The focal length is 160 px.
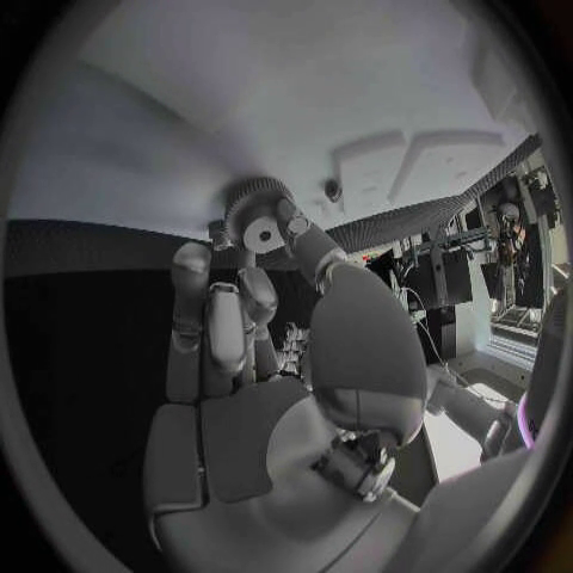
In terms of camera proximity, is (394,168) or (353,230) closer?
(394,168)

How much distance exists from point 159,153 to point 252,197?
0.221ft

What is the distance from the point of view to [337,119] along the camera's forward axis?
6.6 cm

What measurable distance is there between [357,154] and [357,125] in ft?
0.07

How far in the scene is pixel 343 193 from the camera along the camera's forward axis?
13.6 cm

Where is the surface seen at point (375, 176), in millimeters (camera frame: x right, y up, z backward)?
(80, 75, -112)

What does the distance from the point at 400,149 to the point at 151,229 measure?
0.674ft

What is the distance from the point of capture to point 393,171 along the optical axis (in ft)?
0.35

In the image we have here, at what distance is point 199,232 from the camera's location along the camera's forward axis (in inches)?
5.90

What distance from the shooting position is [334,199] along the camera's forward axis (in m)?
0.13

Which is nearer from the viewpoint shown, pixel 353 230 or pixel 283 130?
pixel 283 130

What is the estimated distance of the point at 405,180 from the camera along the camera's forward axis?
120 millimetres

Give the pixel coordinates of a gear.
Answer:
[257,211]

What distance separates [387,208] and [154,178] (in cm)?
26.5

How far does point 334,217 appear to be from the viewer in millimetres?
213

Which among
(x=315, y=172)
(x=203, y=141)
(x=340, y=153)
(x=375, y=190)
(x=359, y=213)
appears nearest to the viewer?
(x=203, y=141)

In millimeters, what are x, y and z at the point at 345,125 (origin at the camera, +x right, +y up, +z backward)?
(37, 72, -70)

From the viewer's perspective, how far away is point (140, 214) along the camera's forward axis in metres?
0.09
